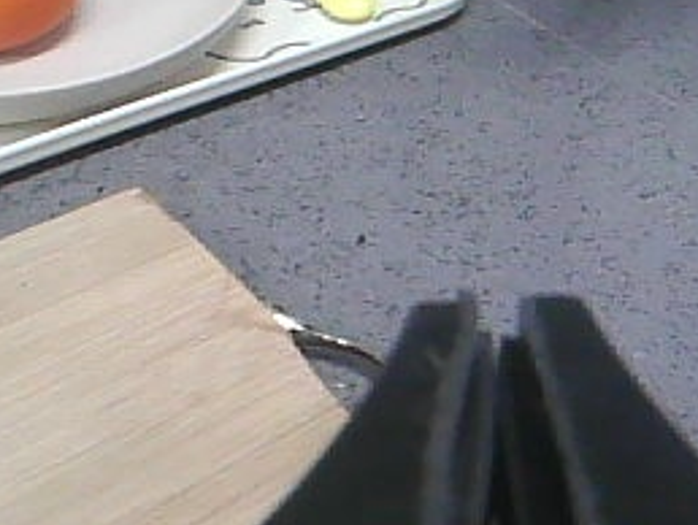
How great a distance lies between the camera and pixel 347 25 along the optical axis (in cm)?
54.9

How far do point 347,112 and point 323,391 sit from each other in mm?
158

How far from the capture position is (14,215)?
454 mm

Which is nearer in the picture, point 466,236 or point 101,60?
point 466,236

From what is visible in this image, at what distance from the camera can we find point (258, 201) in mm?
464

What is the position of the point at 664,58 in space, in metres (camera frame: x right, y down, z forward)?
(0.134, -0.086, 0.549)

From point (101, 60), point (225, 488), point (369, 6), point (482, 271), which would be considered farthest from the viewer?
point (369, 6)

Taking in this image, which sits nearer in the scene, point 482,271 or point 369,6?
point 482,271

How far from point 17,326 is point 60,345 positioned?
0.015m

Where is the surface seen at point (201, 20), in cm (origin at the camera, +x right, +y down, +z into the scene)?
(-6.0, -9.8, 53.8)

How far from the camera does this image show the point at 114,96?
47.8 cm

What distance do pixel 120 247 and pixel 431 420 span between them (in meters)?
0.329

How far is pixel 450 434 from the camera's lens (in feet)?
0.319

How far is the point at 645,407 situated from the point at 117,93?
397 millimetres

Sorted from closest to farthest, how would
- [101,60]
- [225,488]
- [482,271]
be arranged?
[225,488] → [482,271] → [101,60]

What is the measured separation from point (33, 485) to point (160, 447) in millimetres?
32

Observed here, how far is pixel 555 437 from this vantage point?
3.81 inches

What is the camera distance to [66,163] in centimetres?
47.7

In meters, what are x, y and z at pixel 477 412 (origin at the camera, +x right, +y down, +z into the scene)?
(0.010, 0.012, 0.109)

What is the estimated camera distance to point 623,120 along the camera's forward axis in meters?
0.512

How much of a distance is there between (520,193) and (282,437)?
15.0 cm

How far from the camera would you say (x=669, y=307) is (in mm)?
432

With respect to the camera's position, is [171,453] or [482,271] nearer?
[171,453]
